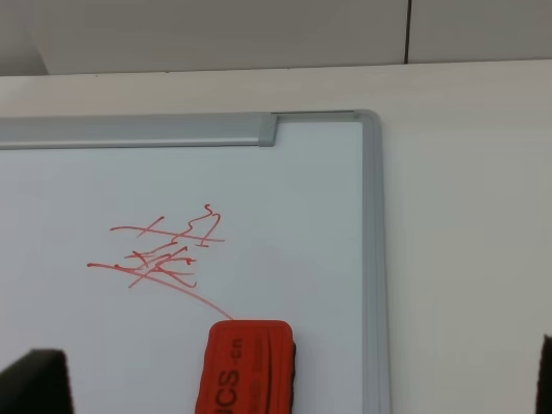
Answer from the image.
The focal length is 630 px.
pixel column 370, row 269/pixel column 208, row 118 closer to camera	pixel column 370, row 269
pixel column 153, row 123 distance from viewpoint (cm)	63
closer: pixel column 452, row 243 or pixel column 348, row 88	pixel column 452, row 243
est. distance pixel column 370, row 269 to pixel column 104, row 188 (cm)	25
distance pixel column 452, row 243 to pixel column 348, row 88 (cm)	24
range to pixel column 327, row 232 (cm)	50
